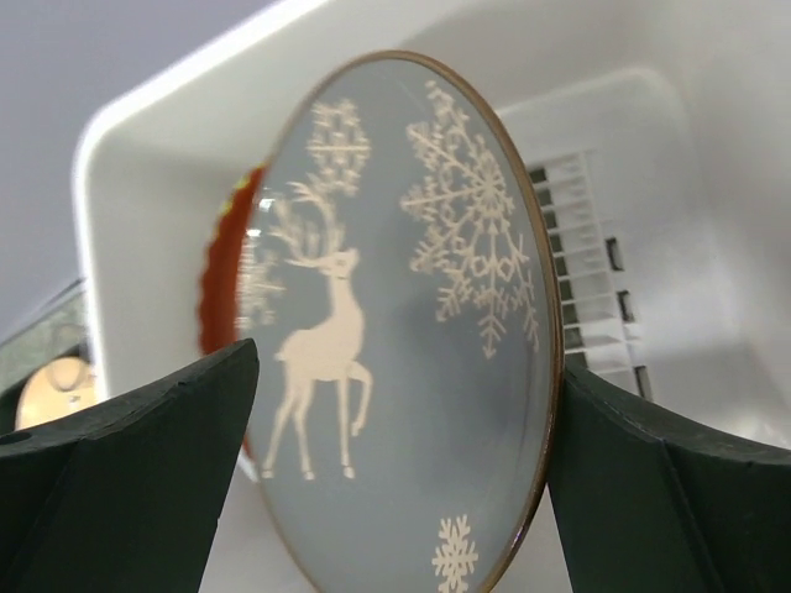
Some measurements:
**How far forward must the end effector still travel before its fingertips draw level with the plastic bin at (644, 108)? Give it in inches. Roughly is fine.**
I'd say 7 inches.

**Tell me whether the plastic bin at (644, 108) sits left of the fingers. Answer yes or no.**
No

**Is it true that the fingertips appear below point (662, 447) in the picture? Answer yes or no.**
No.

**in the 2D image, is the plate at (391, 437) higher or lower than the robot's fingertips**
In the 2D image, the plate at (391, 437) appears lower than the robot's fingertips.

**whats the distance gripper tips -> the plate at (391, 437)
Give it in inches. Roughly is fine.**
Estimated at 1 inch.

